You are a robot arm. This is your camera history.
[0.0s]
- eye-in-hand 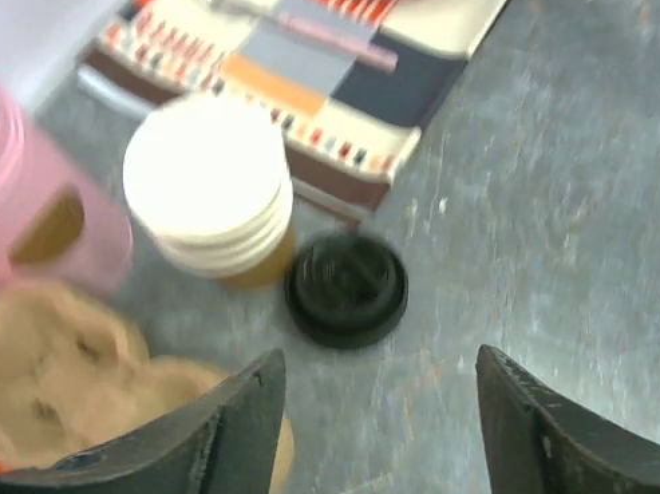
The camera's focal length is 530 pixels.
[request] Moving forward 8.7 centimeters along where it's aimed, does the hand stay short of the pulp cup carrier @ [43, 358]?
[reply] Yep.
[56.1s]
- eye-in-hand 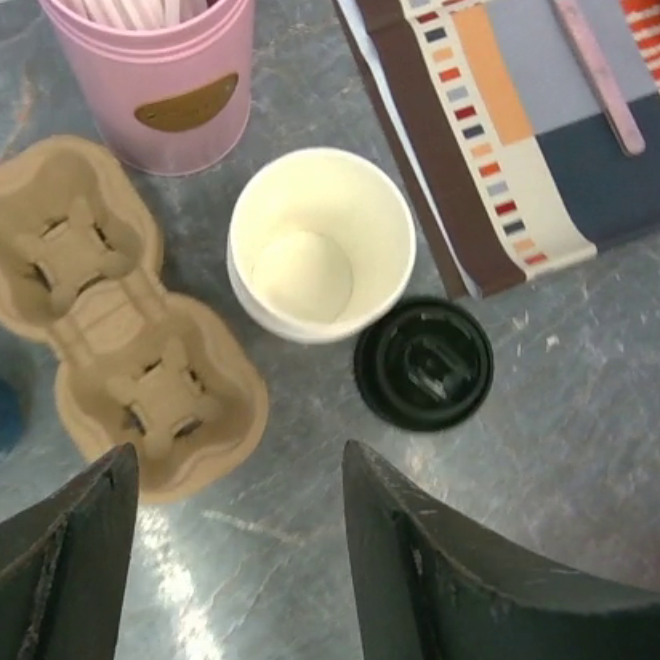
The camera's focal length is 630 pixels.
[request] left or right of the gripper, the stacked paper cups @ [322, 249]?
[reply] Right, judging by the image.
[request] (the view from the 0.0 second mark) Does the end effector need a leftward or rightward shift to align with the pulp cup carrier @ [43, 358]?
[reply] Going by the photo, left.
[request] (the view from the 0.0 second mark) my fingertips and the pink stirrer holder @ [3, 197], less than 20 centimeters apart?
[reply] Nope.
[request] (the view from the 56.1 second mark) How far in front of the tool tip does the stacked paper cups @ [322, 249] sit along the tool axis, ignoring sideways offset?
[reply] 23 centimeters more.
